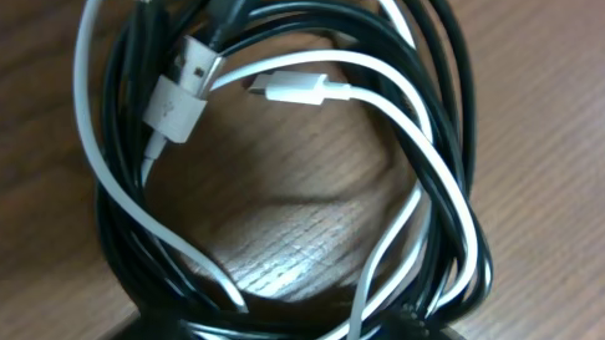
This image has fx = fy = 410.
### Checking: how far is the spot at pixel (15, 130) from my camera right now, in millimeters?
Roughly 111 millimeters

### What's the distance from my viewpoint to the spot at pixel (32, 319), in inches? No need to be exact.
Roughly 5 inches

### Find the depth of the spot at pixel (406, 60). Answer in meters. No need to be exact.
Roughly 0.12 meters

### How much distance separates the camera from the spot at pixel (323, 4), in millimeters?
Roughly 118 millimeters

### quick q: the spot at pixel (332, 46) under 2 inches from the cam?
No

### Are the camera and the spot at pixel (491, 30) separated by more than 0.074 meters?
Yes

